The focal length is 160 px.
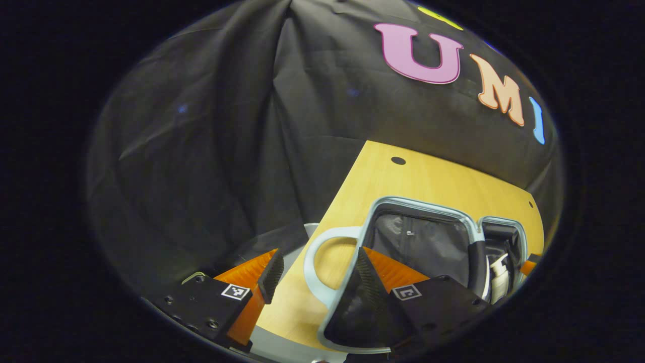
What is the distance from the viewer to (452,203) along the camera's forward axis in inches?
13.34

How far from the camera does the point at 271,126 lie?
22.46 inches

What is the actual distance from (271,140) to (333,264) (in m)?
0.56

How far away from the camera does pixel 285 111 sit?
570mm

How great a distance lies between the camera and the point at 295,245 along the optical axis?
2.952ft

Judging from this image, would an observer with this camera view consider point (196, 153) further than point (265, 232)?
No

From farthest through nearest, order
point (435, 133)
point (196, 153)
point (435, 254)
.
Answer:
point (435, 133) → point (196, 153) → point (435, 254)

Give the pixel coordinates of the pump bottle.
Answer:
(498,277)

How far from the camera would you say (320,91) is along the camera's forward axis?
531mm

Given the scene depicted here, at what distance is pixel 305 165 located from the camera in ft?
2.50

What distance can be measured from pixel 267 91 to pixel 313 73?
195mm

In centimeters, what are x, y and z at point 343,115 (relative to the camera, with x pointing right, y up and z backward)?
(8.7, 32.0, -59.2)

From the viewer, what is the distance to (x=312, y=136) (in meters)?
0.66

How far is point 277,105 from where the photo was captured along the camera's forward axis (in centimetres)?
54.5

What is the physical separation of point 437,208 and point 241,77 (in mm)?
662

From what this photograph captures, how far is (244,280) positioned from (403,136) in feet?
2.22

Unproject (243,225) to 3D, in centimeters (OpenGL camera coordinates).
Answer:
(-37.0, -20.9, -67.0)

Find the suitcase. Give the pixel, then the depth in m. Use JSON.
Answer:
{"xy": [418, 202], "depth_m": 0.250}

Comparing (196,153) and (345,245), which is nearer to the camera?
(345,245)
